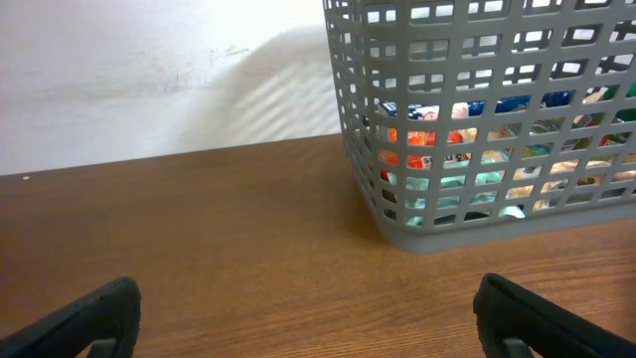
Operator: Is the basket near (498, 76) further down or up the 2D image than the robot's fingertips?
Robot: The basket near (498, 76) is further up in the 2D image.
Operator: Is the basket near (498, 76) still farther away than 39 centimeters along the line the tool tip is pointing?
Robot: nope
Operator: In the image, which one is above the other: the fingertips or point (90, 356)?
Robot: The fingertips appear above point (90, 356) in the image.
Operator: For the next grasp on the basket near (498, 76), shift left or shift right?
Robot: My answer: right.
